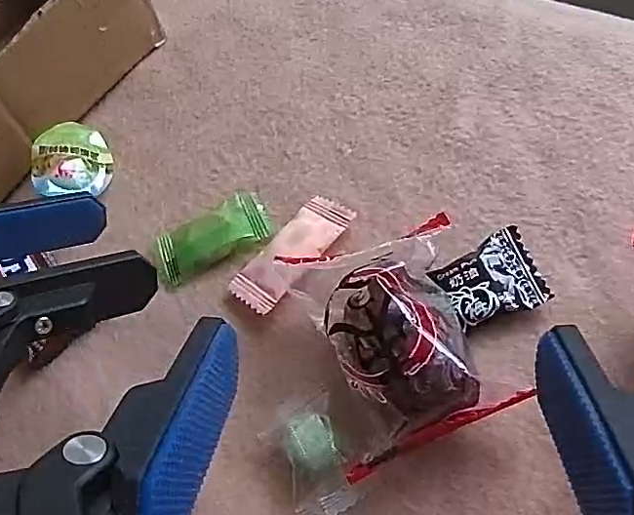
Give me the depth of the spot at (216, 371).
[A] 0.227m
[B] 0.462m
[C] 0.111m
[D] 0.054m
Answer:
C
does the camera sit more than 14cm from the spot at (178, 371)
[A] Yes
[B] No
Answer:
B
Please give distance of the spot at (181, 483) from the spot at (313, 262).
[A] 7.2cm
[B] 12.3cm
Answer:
B
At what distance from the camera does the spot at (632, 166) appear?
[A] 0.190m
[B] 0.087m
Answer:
A
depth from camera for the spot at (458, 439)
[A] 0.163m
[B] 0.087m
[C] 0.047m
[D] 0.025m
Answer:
A
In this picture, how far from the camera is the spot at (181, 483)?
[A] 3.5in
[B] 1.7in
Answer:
A
